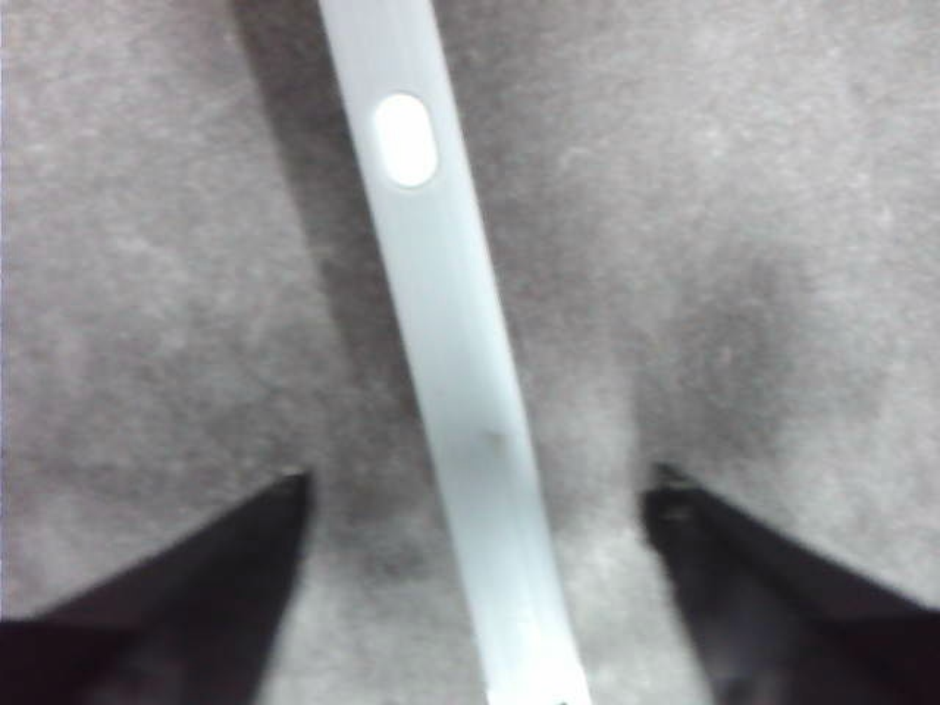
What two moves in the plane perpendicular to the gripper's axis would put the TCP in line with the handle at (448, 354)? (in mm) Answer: left by 7, up by 28
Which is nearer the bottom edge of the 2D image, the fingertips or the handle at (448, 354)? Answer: the fingertips
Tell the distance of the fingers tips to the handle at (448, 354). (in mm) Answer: 30
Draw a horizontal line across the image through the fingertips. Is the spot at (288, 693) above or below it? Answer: below
